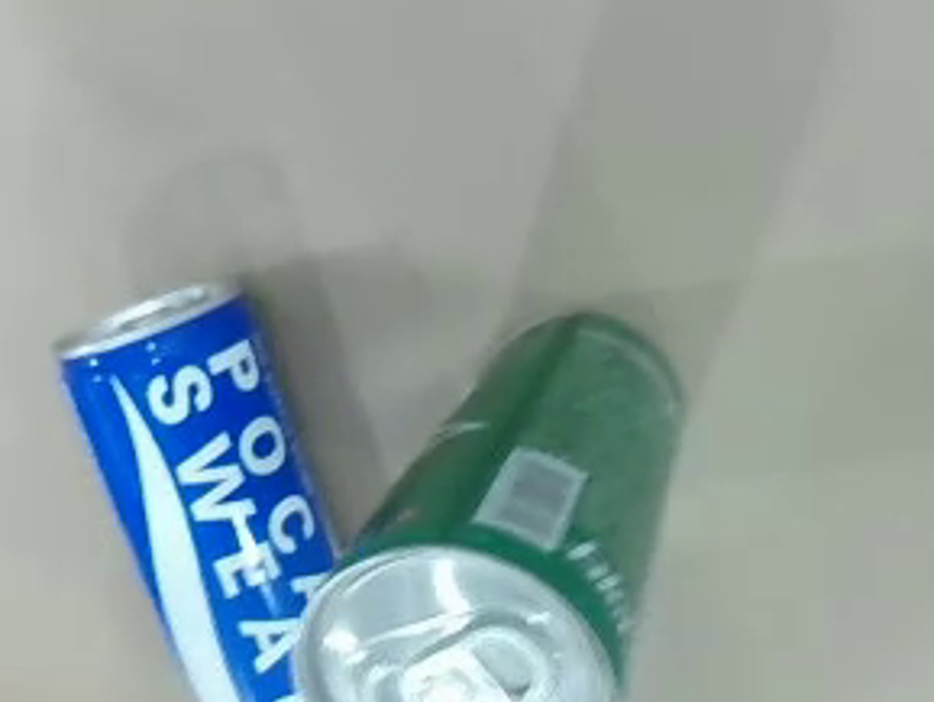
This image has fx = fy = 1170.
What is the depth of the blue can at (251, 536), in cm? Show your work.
Real size ≈ 5.0 cm
Endpoints: (140, 574), (324, 512)
Size in pixels = √((324 - 140)² + (574 - 512)²) = 194 px
Depth = focal length · real size / size in pixels = 1170 · 5.0 / 194 = 30.2 cm
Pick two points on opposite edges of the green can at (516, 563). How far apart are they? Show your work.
Real size ≈ 4.6 cm
Endpoints: (367, 522), (641, 598)
Size in pixels = √((641 - 367)² + (598 - 522)²) = 284 px
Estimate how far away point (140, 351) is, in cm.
26.9
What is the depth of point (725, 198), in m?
0.268
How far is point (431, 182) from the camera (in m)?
0.282
